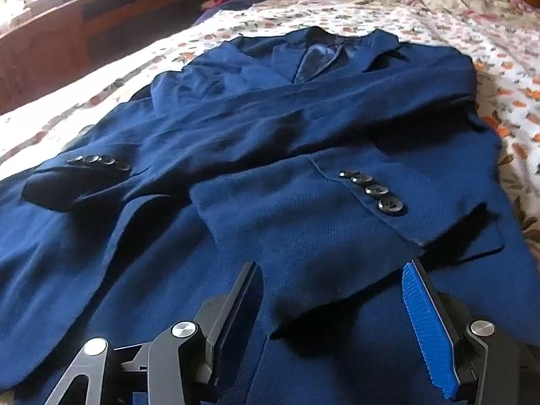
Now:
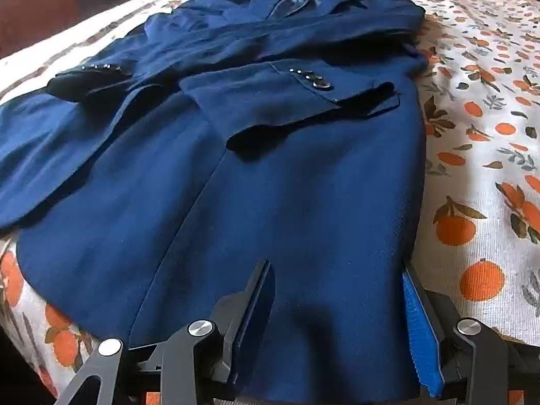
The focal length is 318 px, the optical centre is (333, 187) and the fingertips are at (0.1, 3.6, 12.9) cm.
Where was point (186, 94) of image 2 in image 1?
[200, 217]
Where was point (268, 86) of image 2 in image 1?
[315, 211]
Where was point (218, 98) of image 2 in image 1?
[245, 241]
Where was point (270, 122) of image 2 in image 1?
[333, 295]
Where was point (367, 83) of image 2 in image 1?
[454, 205]
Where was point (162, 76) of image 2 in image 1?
[167, 180]
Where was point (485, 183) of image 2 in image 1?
out of view
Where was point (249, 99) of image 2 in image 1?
[295, 243]
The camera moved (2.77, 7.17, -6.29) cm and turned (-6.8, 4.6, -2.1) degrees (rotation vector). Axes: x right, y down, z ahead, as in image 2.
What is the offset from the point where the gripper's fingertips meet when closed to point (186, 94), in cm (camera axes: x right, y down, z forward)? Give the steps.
Match in image 1: (200, 217)
Lens distortion: too large to triangulate
Estimated depth: about 24.1 cm
Right of the camera: about -12.5 cm
Down from the camera: about -7.9 cm
From the fingertips = (right, down, depth) - fingertips = (-12.5, -7.9, 24.1) - (0.1, 3.6, 12.9) = (-12.6, -11.5, 11.2) cm
Between the fingers? no
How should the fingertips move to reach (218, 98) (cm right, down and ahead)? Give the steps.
Match in image 1: (245, 241)
Lens distortion: too large to triangulate
Estimated depth: about 21.7 cm
Right of the camera: about -8.5 cm
Down from the camera: about -6.6 cm
From the fingertips = (right, down, depth) - fingertips = (-8.5, -6.6, 21.7) - (0.1, 3.6, 12.9) = (-8.6, -10.2, 8.8) cm
Between the fingers? no
